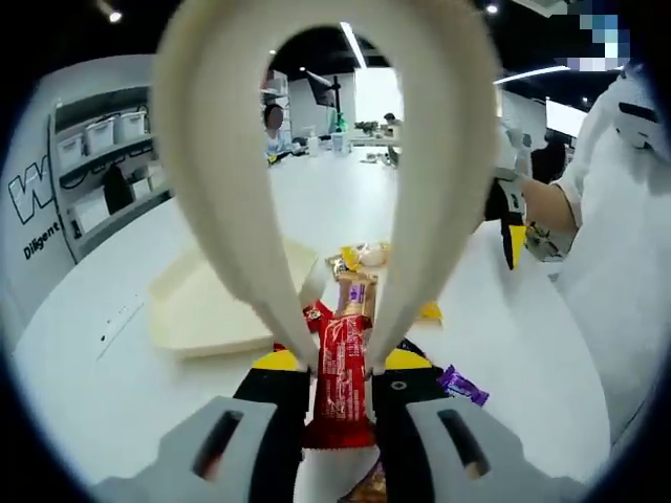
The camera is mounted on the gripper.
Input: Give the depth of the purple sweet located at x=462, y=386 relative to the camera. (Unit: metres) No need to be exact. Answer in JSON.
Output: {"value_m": 0.12}
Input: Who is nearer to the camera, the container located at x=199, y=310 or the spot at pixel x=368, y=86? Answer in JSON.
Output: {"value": "container located at x=199, y=310"}
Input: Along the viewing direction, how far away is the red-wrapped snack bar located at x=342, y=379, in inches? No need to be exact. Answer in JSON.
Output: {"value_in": 4}
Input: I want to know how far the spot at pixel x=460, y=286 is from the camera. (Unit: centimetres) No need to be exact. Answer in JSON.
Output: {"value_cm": 23}
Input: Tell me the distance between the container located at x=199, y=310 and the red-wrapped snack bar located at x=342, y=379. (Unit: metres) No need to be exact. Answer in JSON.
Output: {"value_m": 0.19}
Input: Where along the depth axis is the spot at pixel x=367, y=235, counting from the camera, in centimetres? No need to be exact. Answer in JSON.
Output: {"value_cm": 34}
